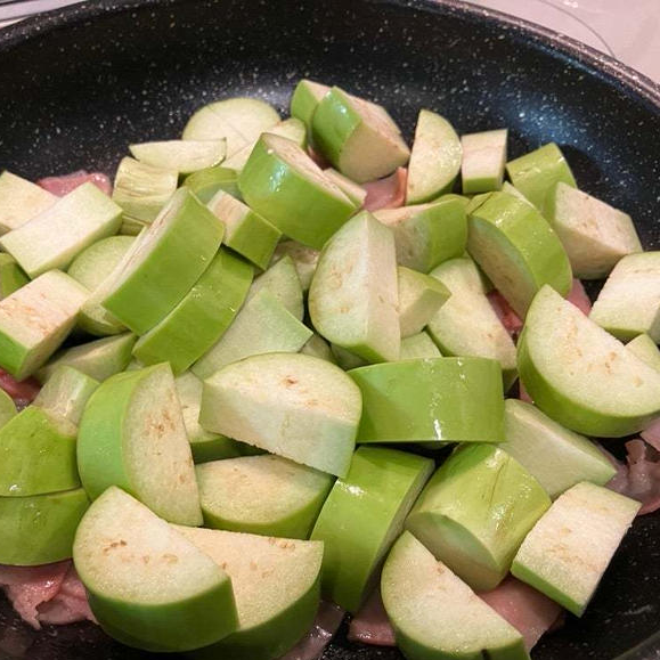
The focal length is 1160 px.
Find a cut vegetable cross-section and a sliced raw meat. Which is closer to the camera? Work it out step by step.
Cut vegetable cross-section: at (149, 578), depth ≈ 32.5 cm
Sliced raw meat: at (27, 587), depth ≈ 36.3 cm
Comparison: 32.5 < 36.3
Answer: cut vegetable cross-section
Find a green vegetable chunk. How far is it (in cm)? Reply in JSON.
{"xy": [366, 519], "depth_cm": 35.5}
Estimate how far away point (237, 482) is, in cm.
36.7
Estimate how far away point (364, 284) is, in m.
0.385
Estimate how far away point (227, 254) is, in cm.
40.0
